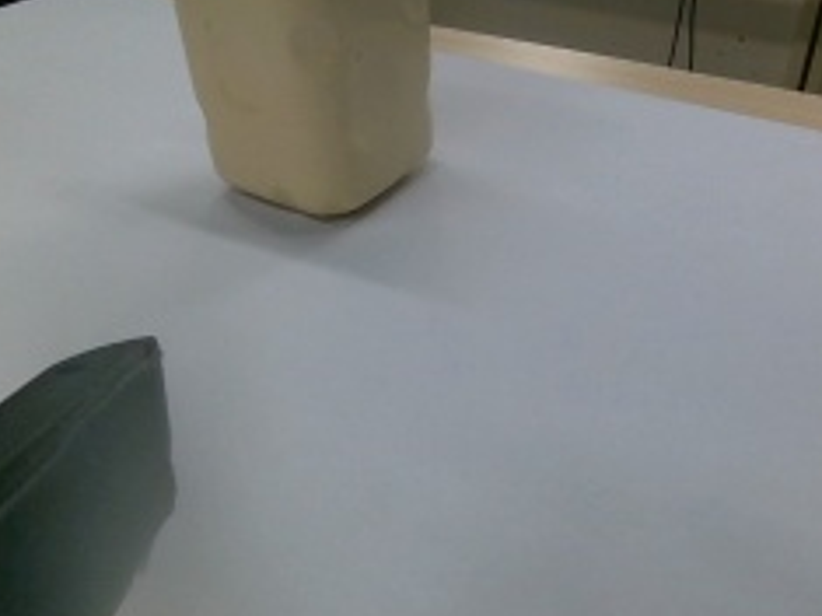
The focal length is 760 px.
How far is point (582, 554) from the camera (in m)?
0.193
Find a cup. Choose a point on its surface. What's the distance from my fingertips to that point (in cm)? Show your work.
Where the fingertips would meet: at (520, 357), depth ≈ 11.2 cm
Cup: at (309, 54), depth ≈ 27.2 cm
Forward = object depth - fingertip depth = 27.2 - 11.2 = 16.0 cm
Right of the fingertips ≈ -6.3 cm
Down from the fingertips ≈ -9.9 cm
Straight-line distance = sqrt(forward^2 + right^2 + down^2) = sqrt(16.0^2 + (-6.3)^2 + (-9.9)^2) = 19.8 cm
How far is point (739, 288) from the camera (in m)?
0.281
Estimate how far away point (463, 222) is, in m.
0.320
